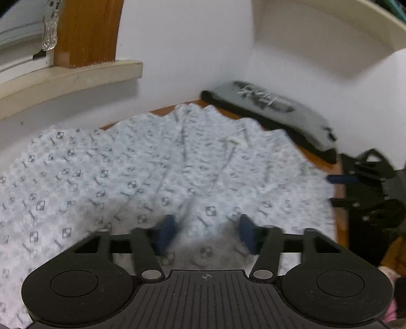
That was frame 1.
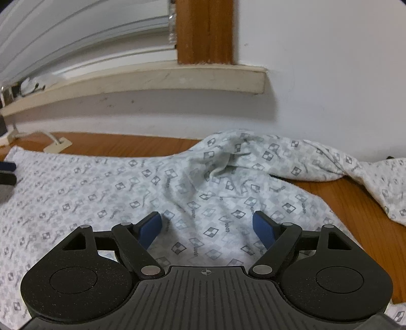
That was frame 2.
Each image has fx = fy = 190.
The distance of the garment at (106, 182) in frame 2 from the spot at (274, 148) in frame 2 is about 0.187 m.
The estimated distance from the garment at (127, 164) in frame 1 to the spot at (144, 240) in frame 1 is 0.142 m.
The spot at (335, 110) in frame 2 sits 0.196 m from the camera.
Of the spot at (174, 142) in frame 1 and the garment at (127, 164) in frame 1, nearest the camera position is the garment at (127, 164) in frame 1.
